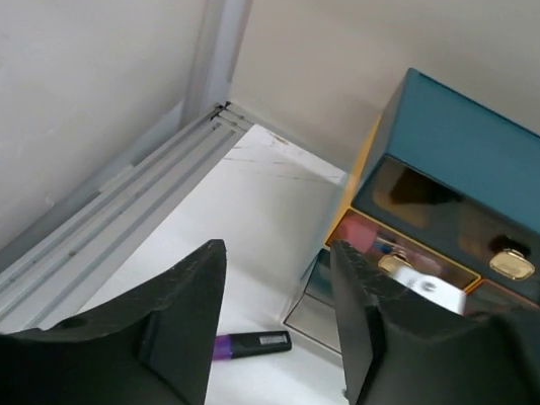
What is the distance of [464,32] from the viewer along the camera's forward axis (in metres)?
0.546

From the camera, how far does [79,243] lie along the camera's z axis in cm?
49.0

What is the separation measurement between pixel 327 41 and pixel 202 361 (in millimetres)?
616

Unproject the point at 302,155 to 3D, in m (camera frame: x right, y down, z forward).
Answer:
(0.059, -0.085, 0.717)

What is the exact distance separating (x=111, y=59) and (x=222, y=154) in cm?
21.9

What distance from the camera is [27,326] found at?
404 mm

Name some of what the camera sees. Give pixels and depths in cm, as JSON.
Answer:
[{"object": "highlighter", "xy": [252, 342], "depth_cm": 43.4}, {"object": "aluminium rail", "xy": [96, 230], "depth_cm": 51.0}]

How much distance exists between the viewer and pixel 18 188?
1.543ft

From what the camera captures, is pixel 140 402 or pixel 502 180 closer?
pixel 140 402

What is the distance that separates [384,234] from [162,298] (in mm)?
365

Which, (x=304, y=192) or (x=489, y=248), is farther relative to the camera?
(x=304, y=192)

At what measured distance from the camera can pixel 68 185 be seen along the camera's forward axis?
0.568 metres

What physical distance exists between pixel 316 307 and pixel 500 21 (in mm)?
458

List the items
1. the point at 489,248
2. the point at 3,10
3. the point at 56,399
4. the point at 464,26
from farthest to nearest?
1. the point at 464,26
2. the point at 489,248
3. the point at 3,10
4. the point at 56,399

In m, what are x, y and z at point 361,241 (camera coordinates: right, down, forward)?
(0.103, 0.044, 0.443)

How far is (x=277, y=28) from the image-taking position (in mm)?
660

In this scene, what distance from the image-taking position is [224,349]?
0.419 m

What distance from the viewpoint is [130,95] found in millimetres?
606
